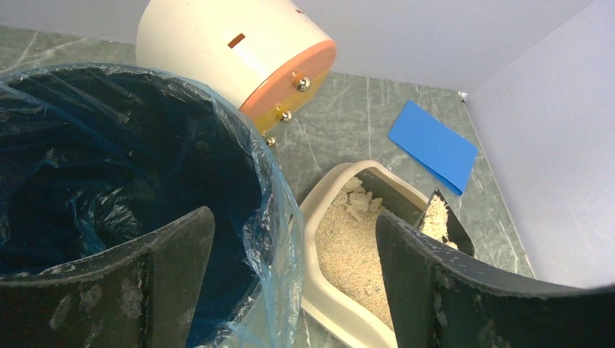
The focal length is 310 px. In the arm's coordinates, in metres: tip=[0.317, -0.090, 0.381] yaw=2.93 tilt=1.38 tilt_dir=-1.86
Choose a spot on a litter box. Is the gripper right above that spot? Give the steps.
Litter box: pixel (351, 322)
Where the gripper would land: (246, 255)
Offset right in the picture ≈ 0.198 m
Offset up in the picture ≈ -0.035 m
Picture right, in the arm's axes = (cos(yaw), sin(yaw)) = (cos(2.93), sin(2.93)) = (-0.978, 0.210)
Picture up, in the arm's axes = (-sin(yaw), cos(yaw)) = (-0.210, -0.978)
Move = offset right × picture right + offset up × picture up = 0.198 × (-0.978, 0.210) + (-0.035) × (-0.210, -0.978) = (-0.186, 0.076) m
Goal = tip + move = (0.317, -0.090) + (-0.186, 0.076) = (0.131, -0.014) m
Distance to move = √((-0.186)² + 0.076²) = 0.201 m
Lined up (within 0.02 m)? 0.201 ≥ 0.02, so no
